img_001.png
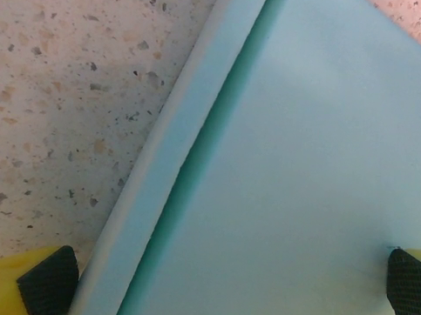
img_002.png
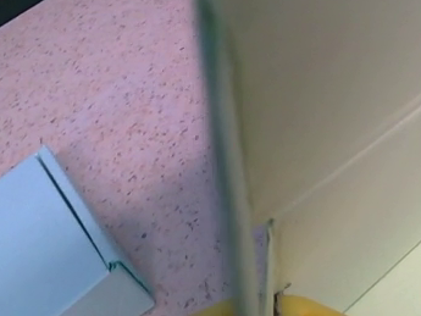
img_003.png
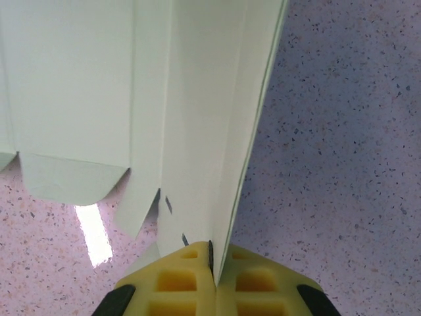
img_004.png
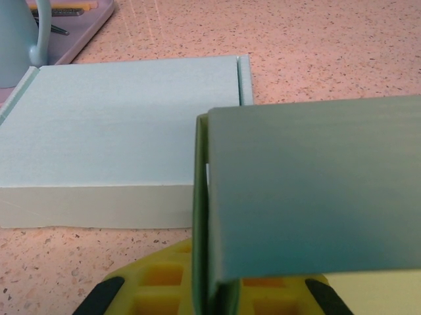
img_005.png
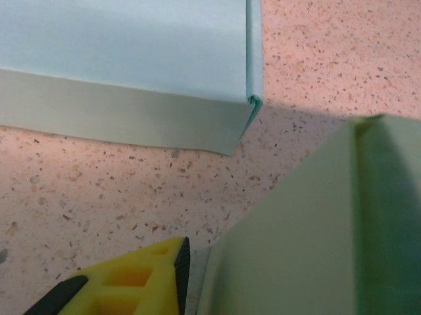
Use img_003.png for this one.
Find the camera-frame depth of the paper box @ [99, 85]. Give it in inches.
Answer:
7.6
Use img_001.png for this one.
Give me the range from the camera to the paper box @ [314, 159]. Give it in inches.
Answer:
3.3
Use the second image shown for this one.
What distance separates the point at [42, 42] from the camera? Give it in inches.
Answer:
17.1
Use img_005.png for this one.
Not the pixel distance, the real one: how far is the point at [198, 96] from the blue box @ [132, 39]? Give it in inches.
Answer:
1.5
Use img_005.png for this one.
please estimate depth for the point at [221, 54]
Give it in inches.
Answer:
4.5
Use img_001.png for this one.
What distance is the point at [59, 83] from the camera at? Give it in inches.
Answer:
3.7
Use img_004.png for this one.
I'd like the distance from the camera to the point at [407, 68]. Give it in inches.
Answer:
8.7
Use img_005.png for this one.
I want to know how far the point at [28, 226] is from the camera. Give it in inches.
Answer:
4.3
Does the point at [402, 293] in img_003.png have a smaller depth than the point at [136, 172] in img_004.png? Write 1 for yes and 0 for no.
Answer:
0
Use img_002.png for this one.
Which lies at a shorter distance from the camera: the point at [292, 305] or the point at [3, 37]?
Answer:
point at [292, 305]
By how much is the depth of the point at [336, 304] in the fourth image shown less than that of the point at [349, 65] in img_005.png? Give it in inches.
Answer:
5.4
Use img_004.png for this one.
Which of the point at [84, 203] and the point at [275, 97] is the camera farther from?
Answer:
point at [275, 97]
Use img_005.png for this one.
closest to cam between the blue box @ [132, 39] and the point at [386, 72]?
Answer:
blue box @ [132, 39]
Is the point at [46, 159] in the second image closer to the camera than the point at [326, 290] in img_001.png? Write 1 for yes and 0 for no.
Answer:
0
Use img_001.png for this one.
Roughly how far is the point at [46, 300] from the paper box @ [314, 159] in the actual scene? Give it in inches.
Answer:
2.9
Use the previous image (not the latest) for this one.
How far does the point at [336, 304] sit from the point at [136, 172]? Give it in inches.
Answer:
3.7
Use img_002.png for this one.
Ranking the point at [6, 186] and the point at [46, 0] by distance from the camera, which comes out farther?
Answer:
point at [46, 0]
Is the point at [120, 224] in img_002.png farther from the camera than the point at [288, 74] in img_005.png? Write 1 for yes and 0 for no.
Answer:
1
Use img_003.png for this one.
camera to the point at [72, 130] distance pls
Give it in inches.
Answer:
7.8
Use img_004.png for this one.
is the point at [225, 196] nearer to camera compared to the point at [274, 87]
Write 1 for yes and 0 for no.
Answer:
1
